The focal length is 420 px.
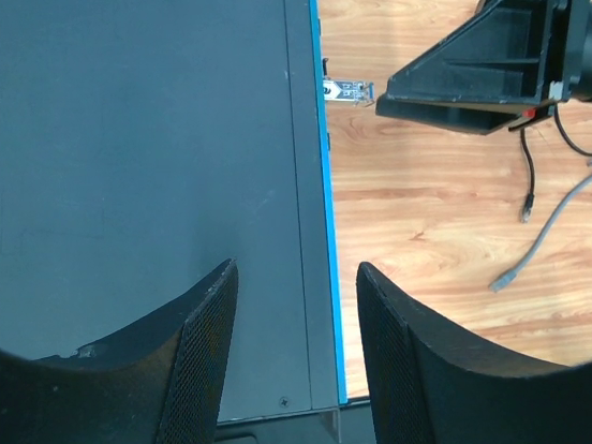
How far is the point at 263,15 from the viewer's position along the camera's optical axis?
0.248 m

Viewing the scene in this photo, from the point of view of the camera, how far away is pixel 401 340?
0.286 ft

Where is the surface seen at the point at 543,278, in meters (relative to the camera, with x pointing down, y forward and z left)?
(0.084, 0.618, -0.369)

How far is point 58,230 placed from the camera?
21.1cm

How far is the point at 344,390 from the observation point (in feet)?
0.750

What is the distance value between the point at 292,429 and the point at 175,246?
396 millimetres

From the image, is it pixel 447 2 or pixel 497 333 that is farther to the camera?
pixel 447 2

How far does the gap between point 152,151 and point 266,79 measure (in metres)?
0.077

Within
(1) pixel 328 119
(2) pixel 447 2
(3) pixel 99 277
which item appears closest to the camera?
(3) pixel 99 277

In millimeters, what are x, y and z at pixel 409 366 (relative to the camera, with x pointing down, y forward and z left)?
(28, 82, -22)

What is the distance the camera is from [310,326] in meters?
0.228

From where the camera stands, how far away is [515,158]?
63.4 cm

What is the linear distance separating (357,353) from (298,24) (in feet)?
1.412

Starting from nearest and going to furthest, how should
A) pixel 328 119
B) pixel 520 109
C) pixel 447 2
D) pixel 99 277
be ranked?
pixel 99 277 → pixel 520 109 → pixel 328 119 → pixel 447 2

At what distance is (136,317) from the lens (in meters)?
0.212

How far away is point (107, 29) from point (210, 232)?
0.417ft

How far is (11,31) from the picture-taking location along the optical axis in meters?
0.219

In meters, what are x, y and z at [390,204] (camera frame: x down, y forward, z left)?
(-0.025, 0.588, -0.133)

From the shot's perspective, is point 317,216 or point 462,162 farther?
point 462,162

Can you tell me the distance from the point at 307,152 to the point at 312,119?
0.068 ft

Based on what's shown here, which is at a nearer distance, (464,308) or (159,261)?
(159,261)

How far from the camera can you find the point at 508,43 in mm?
230

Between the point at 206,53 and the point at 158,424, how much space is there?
0.217m
